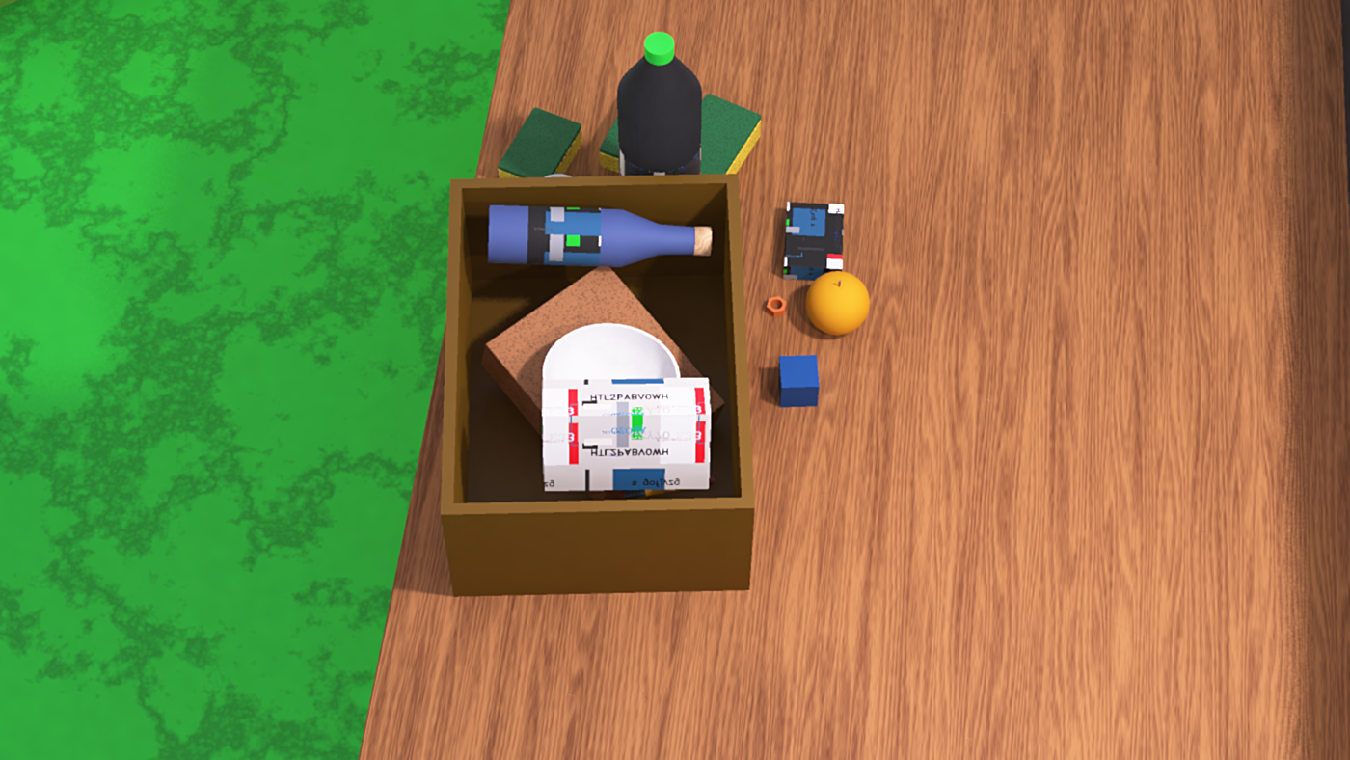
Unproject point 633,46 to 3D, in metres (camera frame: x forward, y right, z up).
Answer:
(2.847, -0.049, 0.391)

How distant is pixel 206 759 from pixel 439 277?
844 millimetres

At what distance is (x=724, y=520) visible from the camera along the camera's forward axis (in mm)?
2340

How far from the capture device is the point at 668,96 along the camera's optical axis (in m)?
2.474

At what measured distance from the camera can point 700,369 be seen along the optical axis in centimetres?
260.3

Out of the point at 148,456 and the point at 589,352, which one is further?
the point at 148,456

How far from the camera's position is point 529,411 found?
98.66 inches

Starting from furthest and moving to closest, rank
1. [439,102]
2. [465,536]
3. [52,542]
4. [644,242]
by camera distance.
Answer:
1. [439,102]
2. [52,542]
3. [644,242]
4. [465,536]

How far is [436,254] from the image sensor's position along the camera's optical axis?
3.755 metres

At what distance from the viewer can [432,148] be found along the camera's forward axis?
152.21 inches

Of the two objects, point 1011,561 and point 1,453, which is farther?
point 1,453

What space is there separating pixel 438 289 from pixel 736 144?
3.588ft

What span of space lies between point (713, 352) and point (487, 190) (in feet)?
0.992

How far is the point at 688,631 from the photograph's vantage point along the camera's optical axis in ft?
8.004

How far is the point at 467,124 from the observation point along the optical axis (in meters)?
3.891

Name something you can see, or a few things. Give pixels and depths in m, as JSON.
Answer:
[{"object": "sponge", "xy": [541, 147], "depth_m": 2.723}, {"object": "bottle", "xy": [585, 236], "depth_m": 2.502}]

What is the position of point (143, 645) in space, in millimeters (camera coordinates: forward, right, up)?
(3395, -743, -371)

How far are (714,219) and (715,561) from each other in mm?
391
